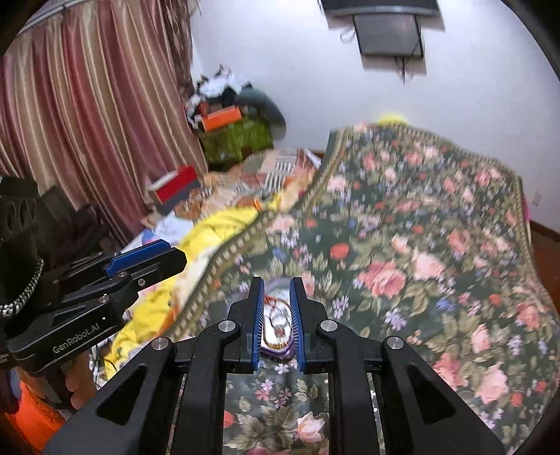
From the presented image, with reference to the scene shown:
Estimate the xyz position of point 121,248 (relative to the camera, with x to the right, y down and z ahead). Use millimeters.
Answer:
(-1247, 140, 1452)

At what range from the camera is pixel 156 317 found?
400 mm

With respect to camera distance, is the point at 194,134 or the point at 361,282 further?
the point at 194,134

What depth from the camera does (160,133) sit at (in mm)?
1454

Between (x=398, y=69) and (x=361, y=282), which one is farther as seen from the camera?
(x=398, y=69)

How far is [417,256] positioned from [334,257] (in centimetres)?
12.7

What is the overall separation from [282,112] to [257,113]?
0.205 m

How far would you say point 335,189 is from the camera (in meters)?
0.533

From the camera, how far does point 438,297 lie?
0.658 feet

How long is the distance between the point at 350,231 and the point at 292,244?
0.096 m

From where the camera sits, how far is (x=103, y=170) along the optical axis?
1178 mm

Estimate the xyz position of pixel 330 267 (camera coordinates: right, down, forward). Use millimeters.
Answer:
(80, 51, 291)

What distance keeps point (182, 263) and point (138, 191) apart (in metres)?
1.665

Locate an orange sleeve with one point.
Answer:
[32, 413]

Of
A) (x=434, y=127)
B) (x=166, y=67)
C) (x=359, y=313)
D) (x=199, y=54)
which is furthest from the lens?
(x=199, y=54)

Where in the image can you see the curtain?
[88,140]

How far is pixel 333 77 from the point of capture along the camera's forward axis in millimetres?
1138

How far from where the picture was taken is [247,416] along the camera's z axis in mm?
167

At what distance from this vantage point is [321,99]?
1297 mm
